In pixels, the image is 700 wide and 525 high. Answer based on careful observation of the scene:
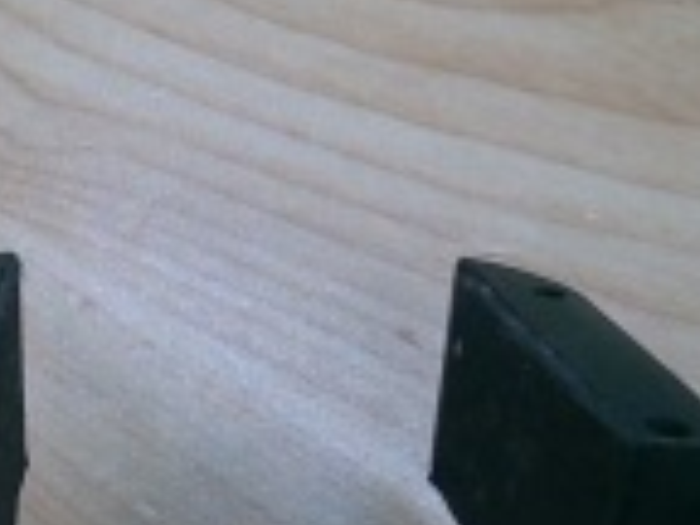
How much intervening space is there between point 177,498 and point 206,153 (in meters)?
0.051

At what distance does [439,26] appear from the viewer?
163mm

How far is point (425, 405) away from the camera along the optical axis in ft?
0.423

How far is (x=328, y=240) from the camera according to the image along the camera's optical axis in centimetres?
14.1

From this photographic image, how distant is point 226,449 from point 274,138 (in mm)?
47

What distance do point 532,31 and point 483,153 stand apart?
2.4cm

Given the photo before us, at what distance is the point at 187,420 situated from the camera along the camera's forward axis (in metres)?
0.125

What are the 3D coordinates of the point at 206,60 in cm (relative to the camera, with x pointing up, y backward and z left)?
(3.0, -15.7, 2.2)

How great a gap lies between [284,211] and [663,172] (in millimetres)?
50

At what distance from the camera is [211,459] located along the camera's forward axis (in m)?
0.123

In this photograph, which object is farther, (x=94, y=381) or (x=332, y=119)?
(x=332, y=119)

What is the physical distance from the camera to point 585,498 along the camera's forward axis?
0.261 feet

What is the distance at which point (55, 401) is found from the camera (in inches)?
4.95

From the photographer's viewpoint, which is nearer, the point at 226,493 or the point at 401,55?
the point at 226,493

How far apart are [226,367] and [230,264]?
0.58 inches

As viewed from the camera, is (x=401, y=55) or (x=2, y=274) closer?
(x=2, y=274)

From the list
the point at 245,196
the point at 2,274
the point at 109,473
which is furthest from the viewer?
the point at 245,196

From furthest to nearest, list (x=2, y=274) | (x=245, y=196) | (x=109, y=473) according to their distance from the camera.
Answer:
(x=245, y=196), (x=109, y=473), (x=2, y=274)

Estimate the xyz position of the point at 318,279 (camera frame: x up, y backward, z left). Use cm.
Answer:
(-0.2, -13.7, 0.5)

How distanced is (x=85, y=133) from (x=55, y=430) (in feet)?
0.151

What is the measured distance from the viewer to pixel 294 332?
0.133 meters

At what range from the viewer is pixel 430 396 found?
130mm

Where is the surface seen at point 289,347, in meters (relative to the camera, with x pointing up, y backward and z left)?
(-0.011, -0.132, 0.008)
